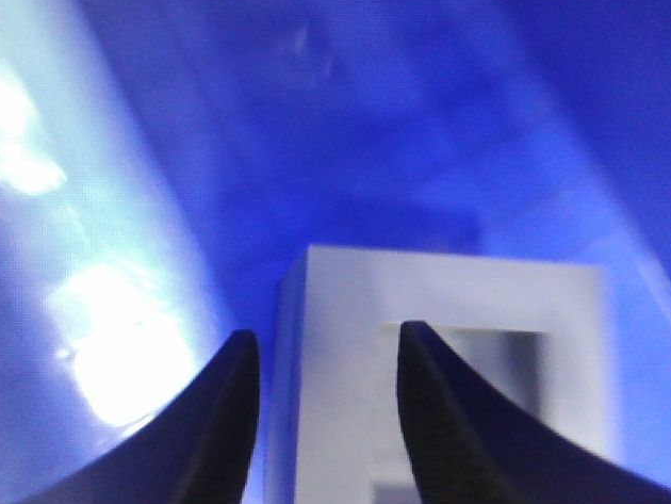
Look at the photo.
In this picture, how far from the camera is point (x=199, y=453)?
3in
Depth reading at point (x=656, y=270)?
10in
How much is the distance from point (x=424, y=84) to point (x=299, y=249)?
4in
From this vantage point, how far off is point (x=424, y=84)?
10in
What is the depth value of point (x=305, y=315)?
6in
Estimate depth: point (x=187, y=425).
3in
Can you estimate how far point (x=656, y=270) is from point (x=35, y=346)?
11in
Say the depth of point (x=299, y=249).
9in
